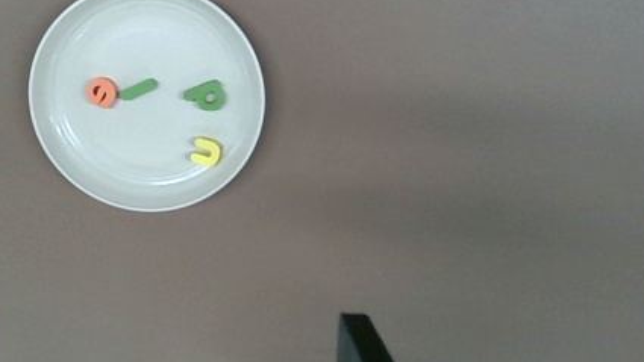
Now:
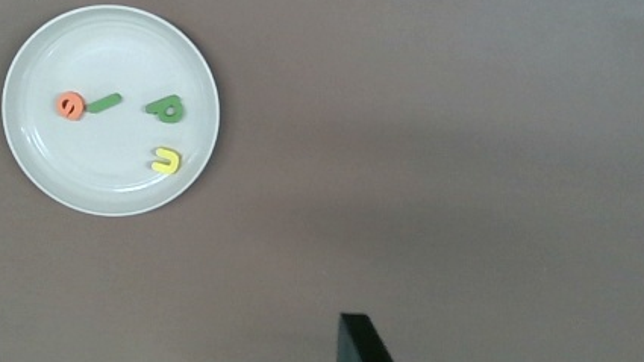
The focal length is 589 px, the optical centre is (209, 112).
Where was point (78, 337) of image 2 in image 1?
[113, 336]
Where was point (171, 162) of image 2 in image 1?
[212, 153]
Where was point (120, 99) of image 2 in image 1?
[156, 84]
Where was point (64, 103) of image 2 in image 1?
[95, 90]
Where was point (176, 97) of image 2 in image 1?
[217, 82]
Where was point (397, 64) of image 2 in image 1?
[465, 44]
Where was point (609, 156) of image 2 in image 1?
out of view
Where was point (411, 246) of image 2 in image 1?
[476, 245]
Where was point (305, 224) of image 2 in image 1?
[358, 221]
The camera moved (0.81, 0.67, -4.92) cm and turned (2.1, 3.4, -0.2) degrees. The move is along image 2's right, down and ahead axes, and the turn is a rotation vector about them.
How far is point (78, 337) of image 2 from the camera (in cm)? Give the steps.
Same point in image 1: (113, 336)
Lens distortion: small
Corrected for the turn = (113, 336) rotated by (-2.1, -3.4, 0.2) degrees = (74, 363)
Shift in y = 363 - 337 = 26 px
Pixels from centre = 363 - 112 = 251 px
Depth = (focal length * move down - pixels from centre * move ahead) / shift = (589 * 0.67 - 251 * (-4.92)) / 26 = (394.63 - (-1234.92)) / 26 = 1629.55 / 26 = 62.7 cm
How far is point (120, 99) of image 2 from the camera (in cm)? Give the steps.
Same point in image 1: (156, 84)
Lens distortion: small
Corrected for the turn = (156, 84) rotated by (-2.1, -3.4, 0.2) degrees = (121, 105)
Shift in y = 105 - 99 = 6 px, too small to triangulate
Depth ~ 55.5 cm
